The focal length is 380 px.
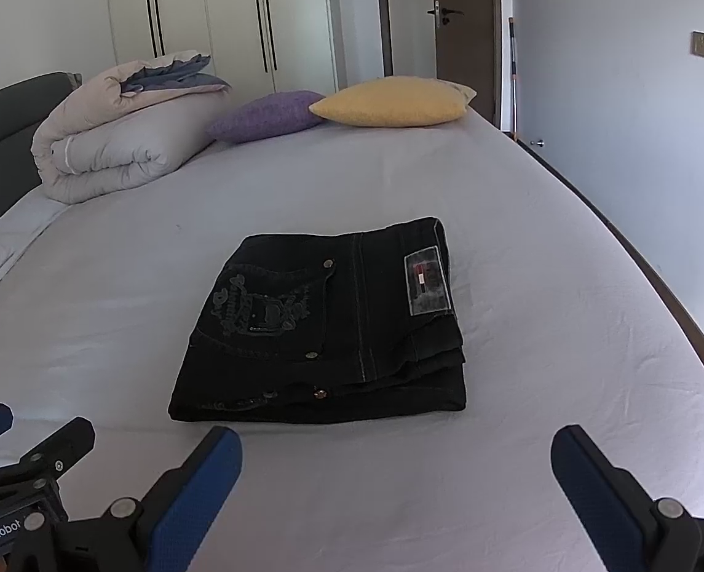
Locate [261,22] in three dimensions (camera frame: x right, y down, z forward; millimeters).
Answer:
(-748, -1997, 2322)

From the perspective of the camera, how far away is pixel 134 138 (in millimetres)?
1011

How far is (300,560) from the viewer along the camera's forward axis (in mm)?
199

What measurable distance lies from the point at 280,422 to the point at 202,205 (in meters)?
0.610

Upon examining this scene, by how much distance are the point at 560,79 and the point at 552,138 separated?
39.1cm

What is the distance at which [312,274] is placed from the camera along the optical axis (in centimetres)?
44.0

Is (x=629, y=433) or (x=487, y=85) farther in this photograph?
(x=487, y=85)

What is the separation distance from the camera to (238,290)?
0.433 meters

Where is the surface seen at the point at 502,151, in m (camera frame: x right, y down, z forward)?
(0.310, -0.291, 0.727)

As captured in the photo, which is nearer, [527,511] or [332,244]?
[527,511]

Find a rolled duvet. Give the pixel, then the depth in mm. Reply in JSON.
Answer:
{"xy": [118, 138], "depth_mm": 1007}

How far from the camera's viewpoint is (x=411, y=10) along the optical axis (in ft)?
8.225

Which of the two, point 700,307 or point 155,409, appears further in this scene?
point 700,307

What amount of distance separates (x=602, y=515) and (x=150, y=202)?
1.049m

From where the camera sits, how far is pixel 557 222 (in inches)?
18.15

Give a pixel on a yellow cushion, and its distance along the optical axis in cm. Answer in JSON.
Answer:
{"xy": [395, 104], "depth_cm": 98.8}

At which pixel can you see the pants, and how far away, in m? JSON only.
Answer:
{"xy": [327, 322], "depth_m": 0.379}

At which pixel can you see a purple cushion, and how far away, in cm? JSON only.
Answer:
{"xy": [265, 116], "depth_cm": 118.8}

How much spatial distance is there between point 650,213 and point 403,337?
57.31 inches

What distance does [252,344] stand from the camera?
0.370m

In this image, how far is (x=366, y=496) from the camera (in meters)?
0.232

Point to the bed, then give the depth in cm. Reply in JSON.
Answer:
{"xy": [518, 236], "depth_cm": 45.1}
